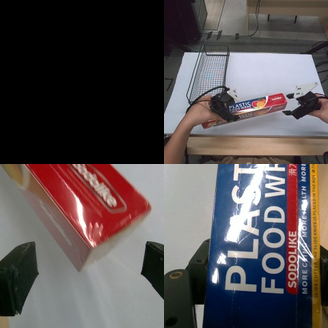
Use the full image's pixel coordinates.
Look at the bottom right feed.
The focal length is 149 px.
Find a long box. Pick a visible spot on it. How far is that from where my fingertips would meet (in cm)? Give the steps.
Where the fingertips would meet: pixel (256, 248), depth ≈ 11.2 cm
Long box: pixel (262, 249), depth ≈ 7.1 cm
Forward = object depth − fingertip depth = 7.1 − 11.2 = -4.1 cm
Right of the fingertips ≈ -0.1 cm
Down from the fingertips ≈ -0.1 cm
Total distance = √(forward² + right² + down²) = √((-4.1)² + (-0.1)² + (-0.1)²) = 4.1 cm
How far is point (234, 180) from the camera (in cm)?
7.8
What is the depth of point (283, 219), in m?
0.07
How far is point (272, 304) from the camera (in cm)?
6.6
